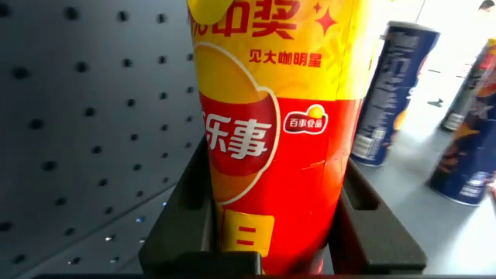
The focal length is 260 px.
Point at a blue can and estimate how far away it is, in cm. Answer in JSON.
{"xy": [411, 42], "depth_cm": 31.5}
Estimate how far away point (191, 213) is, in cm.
8.1
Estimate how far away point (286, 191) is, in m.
0.076
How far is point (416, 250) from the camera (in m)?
0.070
